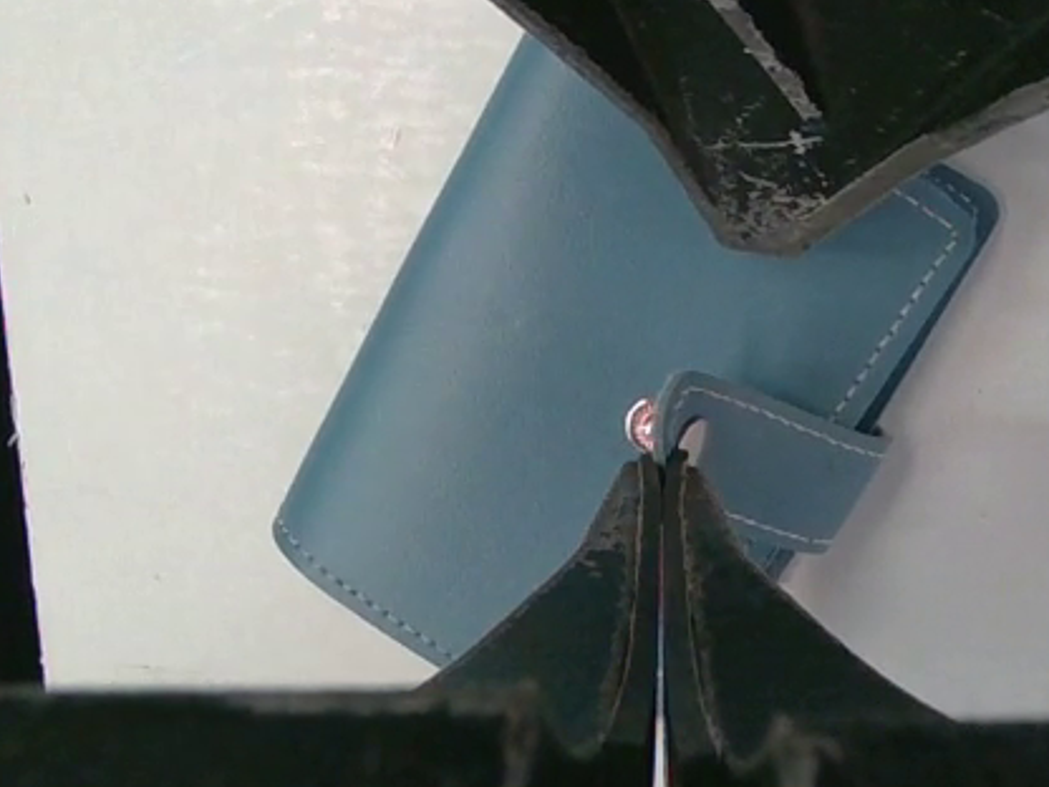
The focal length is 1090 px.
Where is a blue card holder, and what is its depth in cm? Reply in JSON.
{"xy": [578, 321], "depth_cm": 16.7}
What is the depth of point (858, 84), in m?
0.106
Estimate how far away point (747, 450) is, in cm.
15.8
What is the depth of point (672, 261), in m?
0.165
